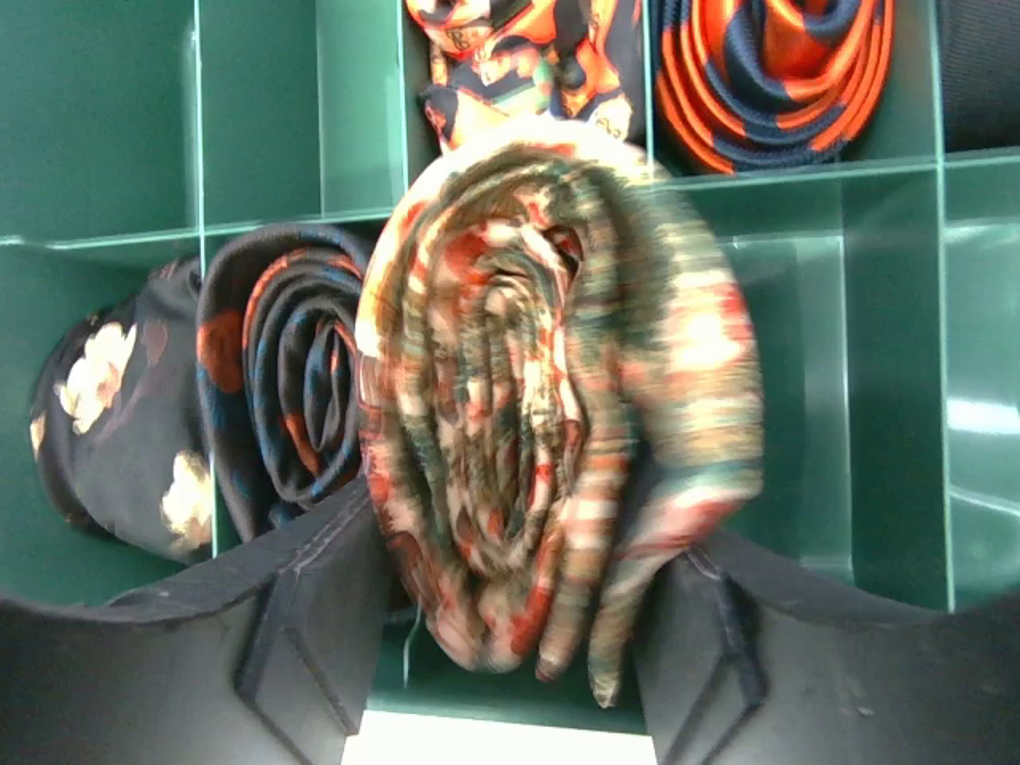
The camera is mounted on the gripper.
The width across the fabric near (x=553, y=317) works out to 65 mm.
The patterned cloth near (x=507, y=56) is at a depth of 151 mm.
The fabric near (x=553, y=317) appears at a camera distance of 105 mm.
